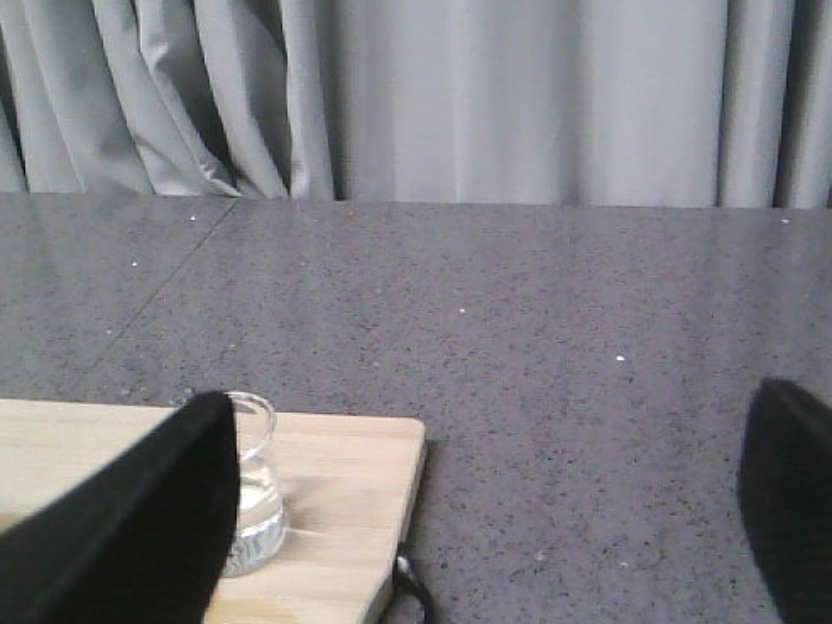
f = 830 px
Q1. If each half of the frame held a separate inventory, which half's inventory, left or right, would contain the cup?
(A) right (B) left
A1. B

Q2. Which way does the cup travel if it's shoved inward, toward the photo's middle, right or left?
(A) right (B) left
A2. A

